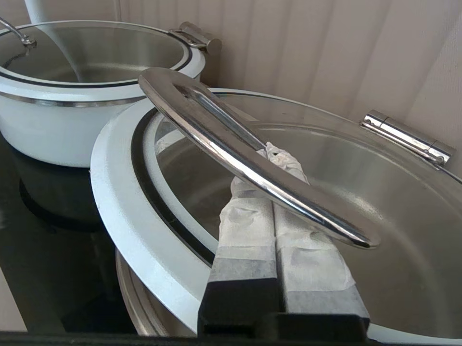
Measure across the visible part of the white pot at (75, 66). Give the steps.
Actual span ≈ 28.5 cm
Opposite edges: (0, 129), (128, 23)
Span in pixels = √((128 − 0)² + (129 − 23)²) = 166 px
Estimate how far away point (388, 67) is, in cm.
39.7
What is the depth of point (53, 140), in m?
0.411
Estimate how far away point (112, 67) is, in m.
0.597
